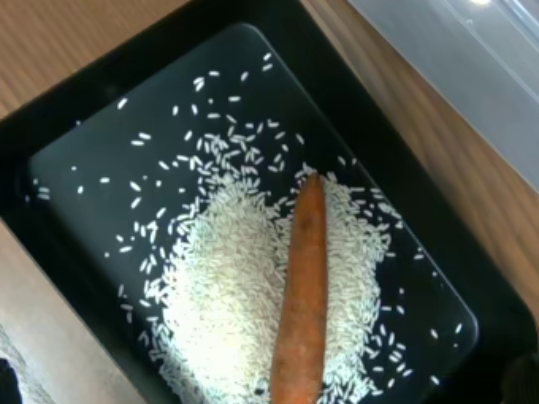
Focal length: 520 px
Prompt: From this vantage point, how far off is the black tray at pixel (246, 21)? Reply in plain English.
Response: It's roughly 30.5 cm from the lens.

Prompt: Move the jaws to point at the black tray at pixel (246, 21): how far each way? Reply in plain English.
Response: Move 0.8 cm to the left and 3.4 cm up.

